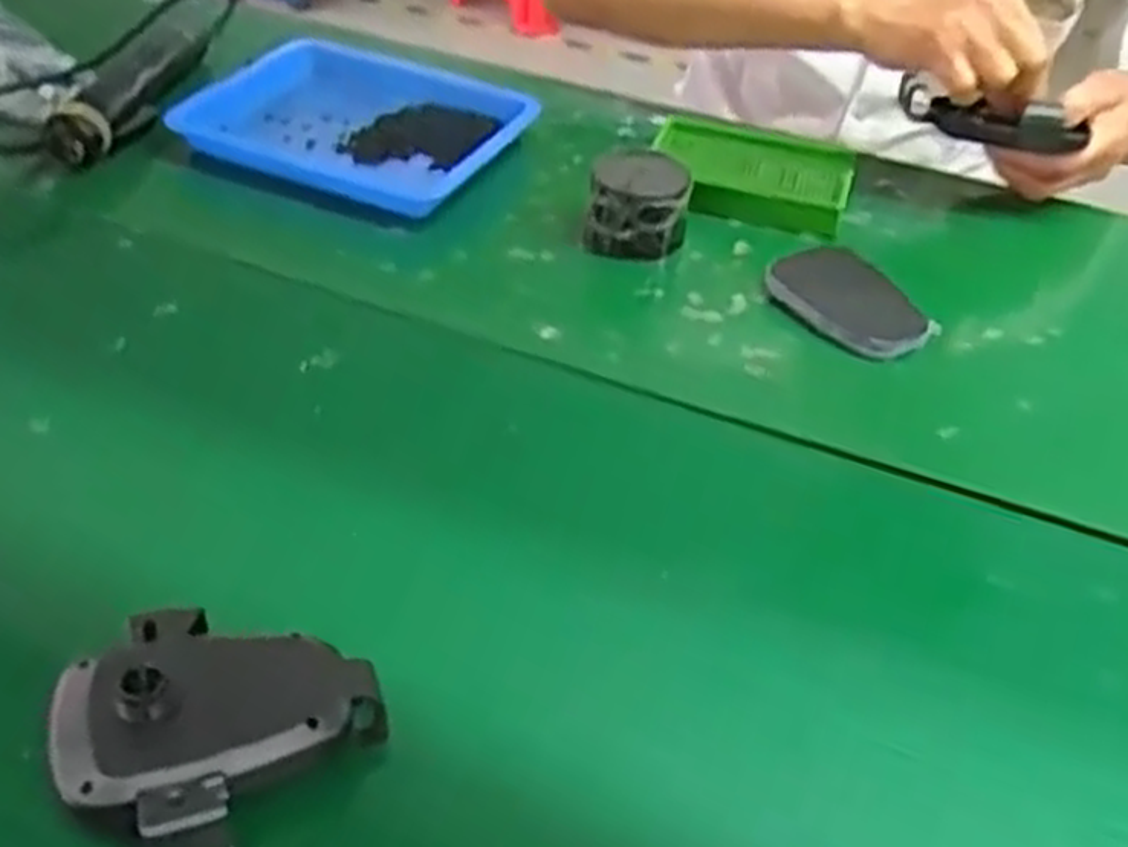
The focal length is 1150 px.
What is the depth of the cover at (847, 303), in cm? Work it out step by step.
Opposite edges: (786, 255), (913, 351)
True size: about 9.5 cm
Size in the image = sqrt((913 - 786)^2 + (351 - 255)^2) = 159 px
Depth = focal length * true size / size in the image = 1150 * 9.5 / 159 = 68.7 cm
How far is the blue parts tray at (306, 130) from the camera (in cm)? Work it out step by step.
Opposite edges: (164, 123), (538, 104)
True size: about 27.9 cm
Size in the image = sqrt((538 - 164)^2 + (123 - 104)^2) = 374 px
Depth = focal length * true size / size in the image = 1150 * 27.9 / 374 = 85.8 cm
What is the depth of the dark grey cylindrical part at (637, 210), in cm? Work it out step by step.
Opposite edges: (637, 147), (638, 260)
True size: about 7.2 cm
Size in the image = sqrt((638 - 637)^2 + (260 - 147)^2) = 113 px
Depth = focal length * true size / size in the image = 1150 * 7.2 / 113 = 73.3 cm
